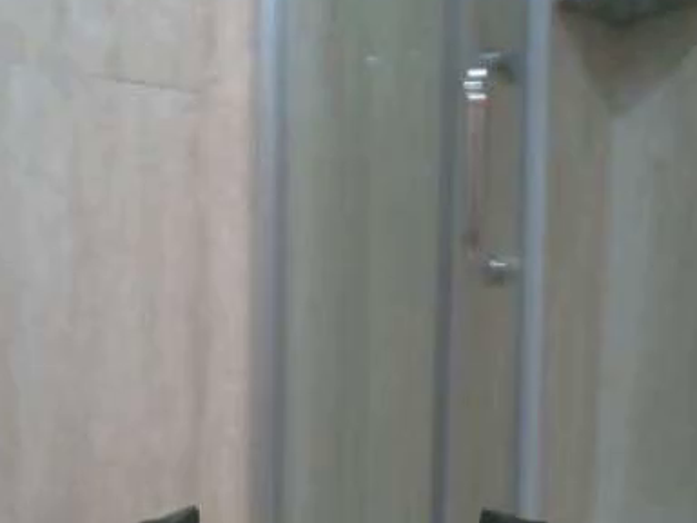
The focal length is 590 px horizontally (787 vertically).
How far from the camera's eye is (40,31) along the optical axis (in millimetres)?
676

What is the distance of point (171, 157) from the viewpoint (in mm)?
757

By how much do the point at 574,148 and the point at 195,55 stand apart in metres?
0.77

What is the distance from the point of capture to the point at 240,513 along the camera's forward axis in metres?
0.81

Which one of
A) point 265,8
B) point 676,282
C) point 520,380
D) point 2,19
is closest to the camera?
point 520,380

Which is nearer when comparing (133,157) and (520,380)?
(520,380)

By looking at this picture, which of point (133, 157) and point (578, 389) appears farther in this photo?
point (578, 389)

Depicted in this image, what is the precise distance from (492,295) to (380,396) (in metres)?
0.17

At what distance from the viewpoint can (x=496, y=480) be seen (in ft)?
1.65

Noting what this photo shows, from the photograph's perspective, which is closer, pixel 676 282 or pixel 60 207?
pixel 60 207

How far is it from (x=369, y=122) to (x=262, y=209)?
0.696ft

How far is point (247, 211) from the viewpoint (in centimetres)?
81.2

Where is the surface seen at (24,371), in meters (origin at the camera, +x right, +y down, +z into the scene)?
(-0.381, 0.096, 0.667)

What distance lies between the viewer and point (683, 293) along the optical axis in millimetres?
1121

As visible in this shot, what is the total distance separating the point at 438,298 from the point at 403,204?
0.09m

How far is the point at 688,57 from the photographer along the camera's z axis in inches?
45.11

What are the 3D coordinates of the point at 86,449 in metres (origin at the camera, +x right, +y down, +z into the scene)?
(-0.325, 0.174, 0.702)

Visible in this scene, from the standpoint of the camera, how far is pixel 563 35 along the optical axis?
116.7 cm

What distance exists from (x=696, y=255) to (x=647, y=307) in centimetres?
11.3

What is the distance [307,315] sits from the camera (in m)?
0.74

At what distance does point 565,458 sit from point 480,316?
813 mm

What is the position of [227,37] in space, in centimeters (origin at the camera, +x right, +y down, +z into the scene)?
(-16.0, -22.1, 79.6)

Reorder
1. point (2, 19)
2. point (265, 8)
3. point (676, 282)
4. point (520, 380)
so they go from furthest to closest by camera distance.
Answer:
point (676, 282), point (265, 8), point (2, 19), point (520, 380)
